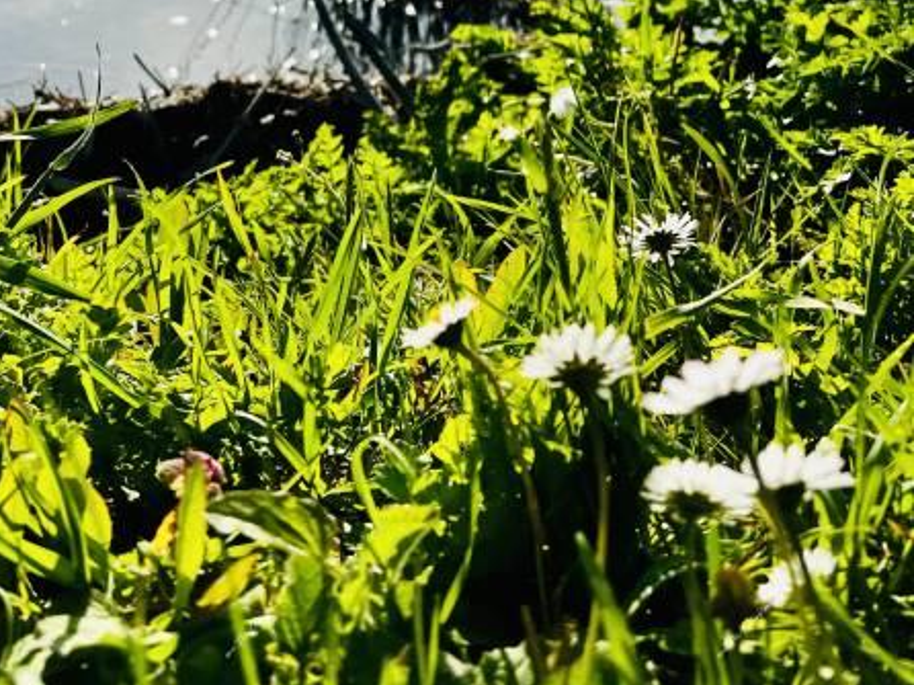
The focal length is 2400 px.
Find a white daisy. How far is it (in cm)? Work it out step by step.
Position in the image: (716, 380)
Opposite edges: (644, 405), (783, 355)
Apparent size = √((783 − 644)² + (405 − 355)²) = 148 px
True size ≈ 2.3 cm
Distance = focal length × true size / apparent size = 2400 × 2.3 / 148 = 37.3 cm
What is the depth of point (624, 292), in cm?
46.6
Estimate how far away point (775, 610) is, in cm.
39.2
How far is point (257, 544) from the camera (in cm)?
40.3
